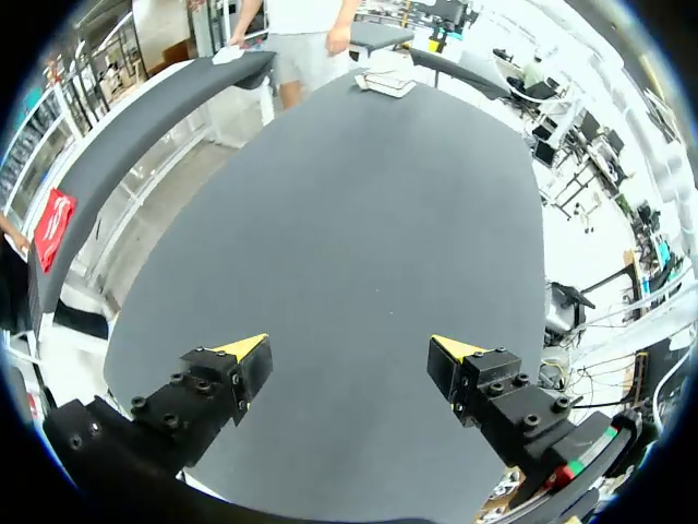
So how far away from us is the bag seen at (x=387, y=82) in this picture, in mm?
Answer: 530 millimetres
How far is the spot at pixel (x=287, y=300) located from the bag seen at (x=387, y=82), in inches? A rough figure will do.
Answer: 26 inches
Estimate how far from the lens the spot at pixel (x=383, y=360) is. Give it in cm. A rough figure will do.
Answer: 28 centimetres
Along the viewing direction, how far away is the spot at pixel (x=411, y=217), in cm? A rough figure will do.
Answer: 37 centimetres
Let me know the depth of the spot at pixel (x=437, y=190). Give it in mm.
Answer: 409 millimetres
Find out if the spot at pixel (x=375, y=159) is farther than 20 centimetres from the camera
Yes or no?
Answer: yes
